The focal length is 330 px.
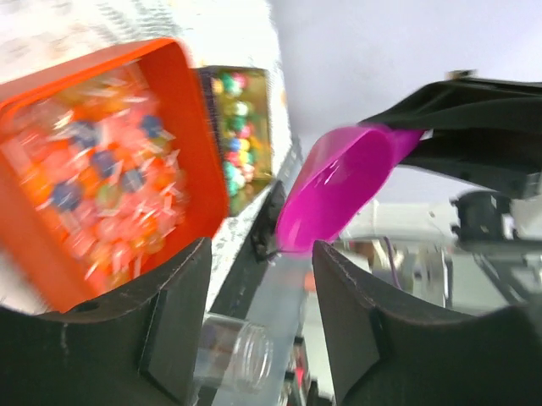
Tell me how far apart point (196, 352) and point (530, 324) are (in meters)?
0.110

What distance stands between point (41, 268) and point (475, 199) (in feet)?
1.866

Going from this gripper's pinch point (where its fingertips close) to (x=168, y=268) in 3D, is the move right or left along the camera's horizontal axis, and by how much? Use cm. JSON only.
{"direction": "left", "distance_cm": 2.9}

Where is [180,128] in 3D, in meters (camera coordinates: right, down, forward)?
(-0.083, -0.077, 0.329)

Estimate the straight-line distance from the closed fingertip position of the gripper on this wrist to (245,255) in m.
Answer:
0.434

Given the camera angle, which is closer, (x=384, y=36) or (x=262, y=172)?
(x=262, y=172)

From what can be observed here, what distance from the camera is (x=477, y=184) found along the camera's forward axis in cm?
25.2

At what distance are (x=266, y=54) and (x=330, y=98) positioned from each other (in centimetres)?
21.1

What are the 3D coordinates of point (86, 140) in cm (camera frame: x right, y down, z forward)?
(-13.4, -4.9, 24.8)

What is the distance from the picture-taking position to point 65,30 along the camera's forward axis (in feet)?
0.773

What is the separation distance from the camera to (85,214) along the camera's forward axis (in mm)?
252

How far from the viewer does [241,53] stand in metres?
0.525

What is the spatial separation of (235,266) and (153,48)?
14.22 inches

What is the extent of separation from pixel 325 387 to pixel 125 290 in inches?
49.35

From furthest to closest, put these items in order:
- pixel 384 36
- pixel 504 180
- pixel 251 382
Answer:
pixel 384 36
pixel 251 382
pixel 504 180

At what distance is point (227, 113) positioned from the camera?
475 mm

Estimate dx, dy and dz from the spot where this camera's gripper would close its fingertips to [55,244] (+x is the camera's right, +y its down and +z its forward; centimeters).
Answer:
(-11.4, 0.3, 3.3)

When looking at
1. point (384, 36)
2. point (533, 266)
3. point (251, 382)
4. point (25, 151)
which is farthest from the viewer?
point (533, 266)

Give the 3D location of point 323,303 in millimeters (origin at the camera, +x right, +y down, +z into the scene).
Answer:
(22, 36, 122)

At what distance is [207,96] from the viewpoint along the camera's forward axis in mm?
340

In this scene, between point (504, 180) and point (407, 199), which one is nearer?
point (504, 180)

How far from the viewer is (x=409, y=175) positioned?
0.807 metres

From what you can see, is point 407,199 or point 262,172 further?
point 407,199

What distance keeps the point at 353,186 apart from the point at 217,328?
7.31 inches

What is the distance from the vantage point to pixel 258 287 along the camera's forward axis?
646mm

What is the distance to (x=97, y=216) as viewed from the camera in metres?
0.262

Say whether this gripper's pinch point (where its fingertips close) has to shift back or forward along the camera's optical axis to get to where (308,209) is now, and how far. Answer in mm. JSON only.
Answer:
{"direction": "forward", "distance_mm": 64}
